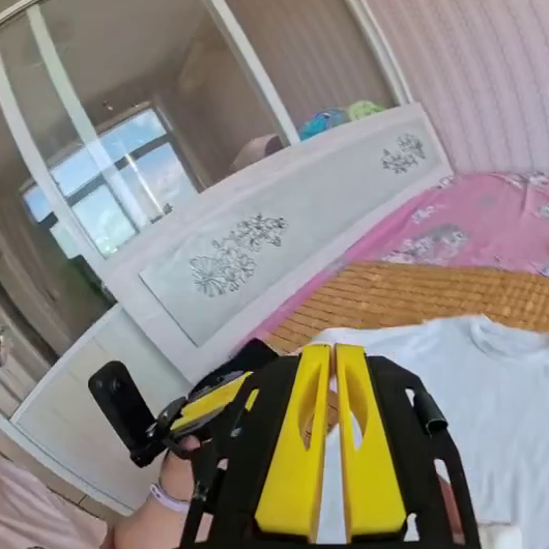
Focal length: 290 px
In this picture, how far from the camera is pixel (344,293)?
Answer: 109.3 centimetres
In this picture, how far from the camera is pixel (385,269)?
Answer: 108.0 centimetres
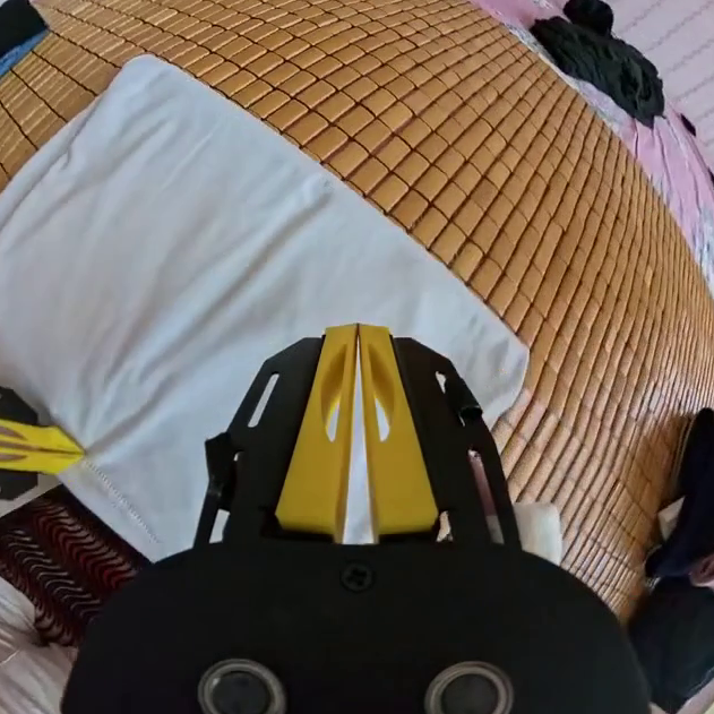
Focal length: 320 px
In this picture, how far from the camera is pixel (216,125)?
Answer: 22.7 centimetres
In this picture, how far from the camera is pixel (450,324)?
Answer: 27.9 centimetres
